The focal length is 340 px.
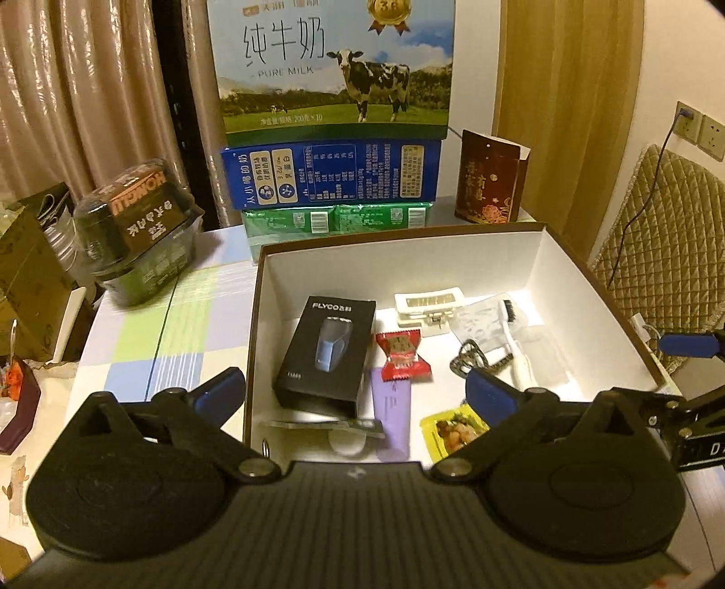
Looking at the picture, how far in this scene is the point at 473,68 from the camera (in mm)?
569

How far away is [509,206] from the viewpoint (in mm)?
510

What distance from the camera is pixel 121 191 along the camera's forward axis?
35.5cm

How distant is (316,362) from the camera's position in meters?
0.324

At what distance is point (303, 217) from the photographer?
454 mm

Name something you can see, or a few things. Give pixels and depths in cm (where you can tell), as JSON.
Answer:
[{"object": "wall socket", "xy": [698, 128]}, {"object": "table", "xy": [149, 325], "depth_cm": 41.9}, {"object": "padded chair", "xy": [657, 235]}]

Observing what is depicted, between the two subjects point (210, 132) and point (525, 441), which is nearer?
point (525, 441)

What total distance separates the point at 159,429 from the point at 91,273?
1.429ft

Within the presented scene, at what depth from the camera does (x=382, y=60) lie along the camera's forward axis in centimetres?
31.3

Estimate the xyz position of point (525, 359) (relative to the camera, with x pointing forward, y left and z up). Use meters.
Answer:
(0.341, -0.190, -0.081)

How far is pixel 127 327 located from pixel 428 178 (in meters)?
0.479

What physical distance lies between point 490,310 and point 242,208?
1.171ft

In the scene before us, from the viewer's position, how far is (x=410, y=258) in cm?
38.2

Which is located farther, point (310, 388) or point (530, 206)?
point (530, 206)

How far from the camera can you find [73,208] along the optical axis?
104.4 centimetres

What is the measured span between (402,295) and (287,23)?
1.153ft

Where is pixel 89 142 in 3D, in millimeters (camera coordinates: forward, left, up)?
(965, 1100, 599)

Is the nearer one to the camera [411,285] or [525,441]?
[525,441]
